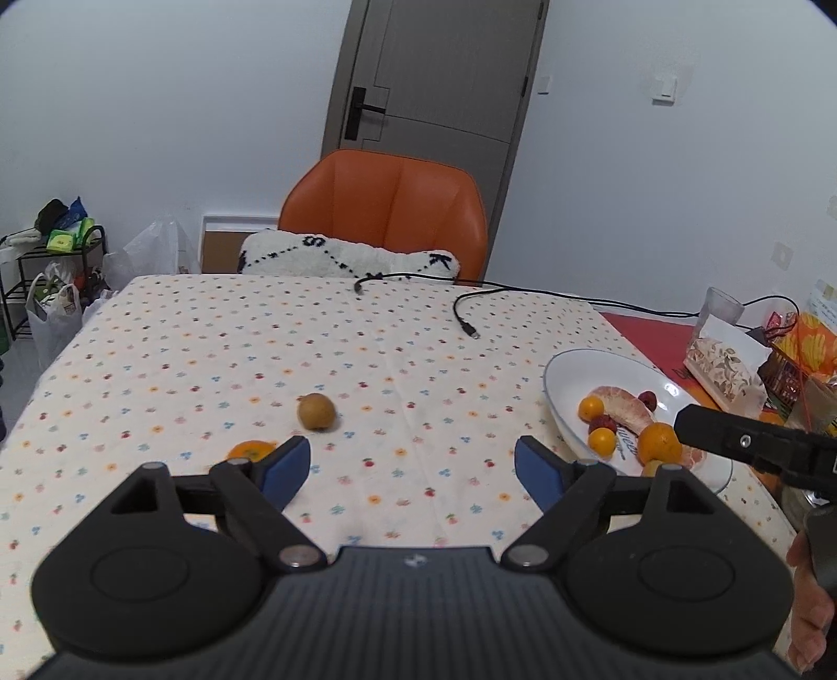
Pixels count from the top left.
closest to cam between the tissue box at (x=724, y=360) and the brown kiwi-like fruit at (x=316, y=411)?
The brown kiwi-like fruit.
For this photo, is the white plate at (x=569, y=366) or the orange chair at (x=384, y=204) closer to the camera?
The white plate.
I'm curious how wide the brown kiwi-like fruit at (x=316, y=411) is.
2.9 centimetres.
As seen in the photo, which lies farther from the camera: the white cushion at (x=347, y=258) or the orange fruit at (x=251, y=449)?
The white cushion.
